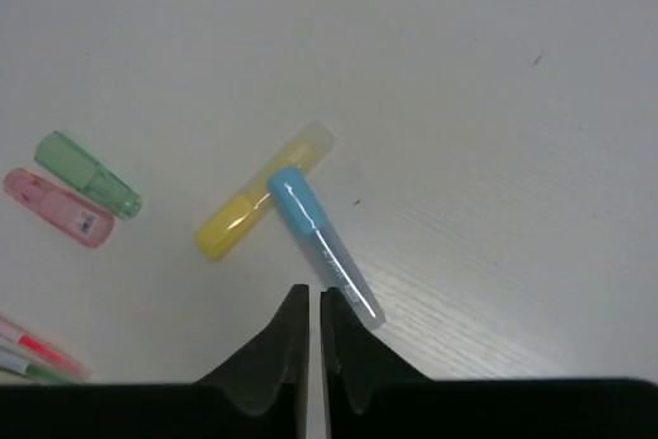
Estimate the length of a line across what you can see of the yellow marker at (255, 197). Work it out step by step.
True size ~ 11.9 cm
Edges: (202, 250), (326, 129)
Size in pixels = sqrt((326 - 202)**2 + (250 - 129)**2) = 173 px
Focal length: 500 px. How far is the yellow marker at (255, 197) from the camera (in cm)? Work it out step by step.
Distance from the camera = focal length * true size / size in pixels = 500 * 11.9 / 173 = 34.4 cm
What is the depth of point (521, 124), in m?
0.343
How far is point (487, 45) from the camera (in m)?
0.355
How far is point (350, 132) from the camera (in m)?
0.349
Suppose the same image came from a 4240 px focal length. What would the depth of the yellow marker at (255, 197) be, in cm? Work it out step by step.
Distance from the camera = focal length * true size / size in pixels = 4240 * 11.9 / 173 = 291.7 cm
